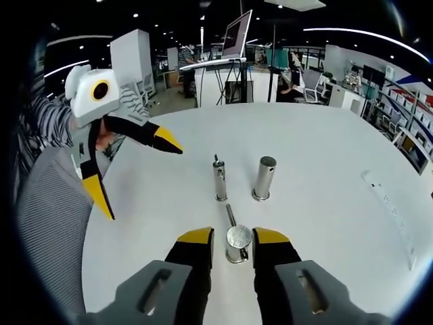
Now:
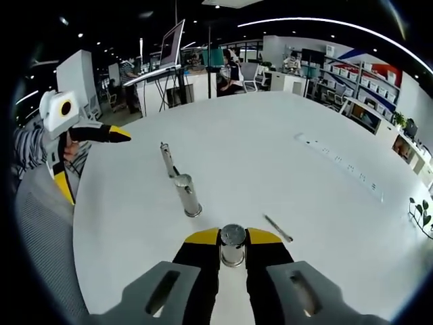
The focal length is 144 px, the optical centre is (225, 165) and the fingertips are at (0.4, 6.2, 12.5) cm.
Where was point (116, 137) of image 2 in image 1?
[161, 142]
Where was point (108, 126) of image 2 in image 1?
[154, 127]
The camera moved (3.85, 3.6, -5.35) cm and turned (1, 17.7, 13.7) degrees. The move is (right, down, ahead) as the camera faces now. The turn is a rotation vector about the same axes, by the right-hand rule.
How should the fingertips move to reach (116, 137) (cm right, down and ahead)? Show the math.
Same point in image 1: (161, 142)
Lens distortion: too large to triangulate
Depth ≈ 20.1 cm
Right of the camera ≈ -19.8 cm
Down from the camera ≈ -5.2 cm
Offset = (right, down, depth) - fingertips = (-19.8, -5.2, 20.1) - (0.4, 6.2, 12.5) = (-20.2, -11.4, 7.6) cm
Would the fingertips close on that exact spot? no
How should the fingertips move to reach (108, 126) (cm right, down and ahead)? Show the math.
Same point in image 1: (154, 127)
Lens distortion: too large to triangulate
Depth ≈ 19.1 cm
Right of the camera ≈ -21.4 cm
Down from the camera ≈ -7.1 cm
Offset = (right, down, depth) - fingertips = (-21.4, -7.1, 19.1) - (0.4, 6.2, 12.5) = (-21.8, -13.3, 6.6) cm
Would the fingertips close on that exact spot? no
